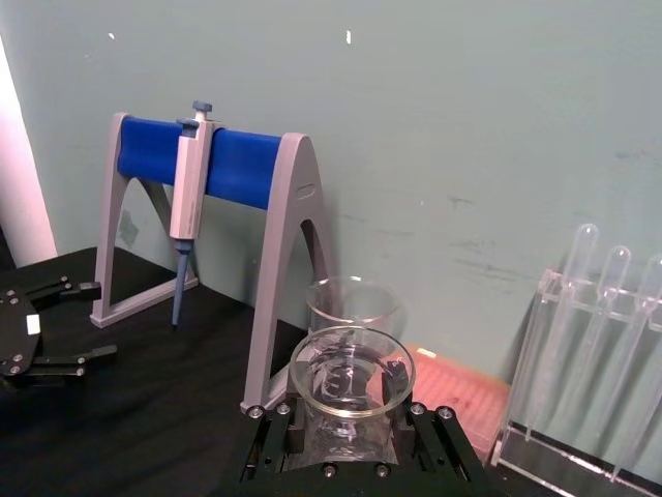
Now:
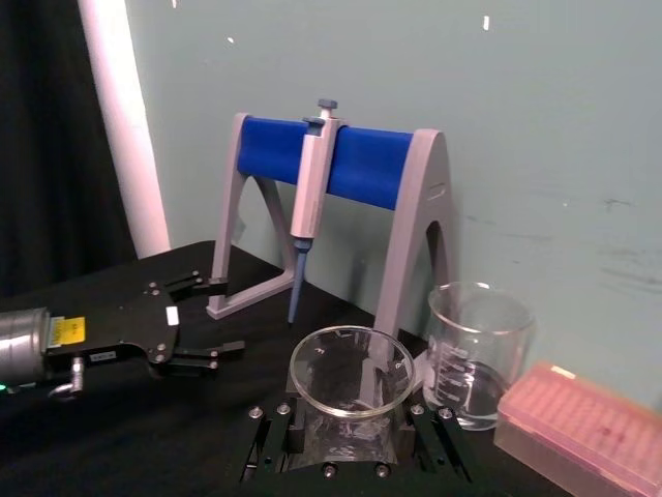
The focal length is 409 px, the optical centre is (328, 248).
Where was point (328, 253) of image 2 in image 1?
[220, 254]
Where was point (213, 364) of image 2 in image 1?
[80, 371]
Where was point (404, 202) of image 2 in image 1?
[275, 202]
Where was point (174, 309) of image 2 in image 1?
[35, 317]
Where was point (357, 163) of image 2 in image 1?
[233, 164]
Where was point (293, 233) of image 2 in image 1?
[172, 235]
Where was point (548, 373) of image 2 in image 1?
[415, 354]
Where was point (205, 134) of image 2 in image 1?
[89, 133]
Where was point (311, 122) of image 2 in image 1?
[185, 124]
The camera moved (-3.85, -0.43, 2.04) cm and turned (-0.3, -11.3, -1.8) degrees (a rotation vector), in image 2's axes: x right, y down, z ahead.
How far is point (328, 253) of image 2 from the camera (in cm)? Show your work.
In image 1: (220, 254)
Lens distortion: small
Without the rotation = (220, 254) rotated by (0.3, 11.3, 1.8) degrees = (303, 250)
Disparity in x = 303 - 328 = -25 px
Pixels from centre = 303 - 328 = -25 px
Depth = (focal length * move right - pixels from centre * move ahead) / disparity = (409 * (-3.85) - (-25) * 2.04) / (-25) = (-1574.65 - (-51)) / (-25) = -1523.65 / (-25) = 60.9 cm
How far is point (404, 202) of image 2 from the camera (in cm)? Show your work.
In image 1: (275, 202)
Lens distortion: small
Without the rotation = (275, 202) rotated by (0.3, 11.3, 1.8) degrees = (357, 200)
Disparity in x = 357 - 404 = -47 px
Pixels from centre = 357 - 328 = 29 px
Depth = (focal length * move right - pixels from centre * move ahead) / disparity = (409 * (-3.85) - 29 * 2.04) / (-47) = (-1574.65 - 59.16) / (-47) = -1633.81 / (-47) = 34.8 cm
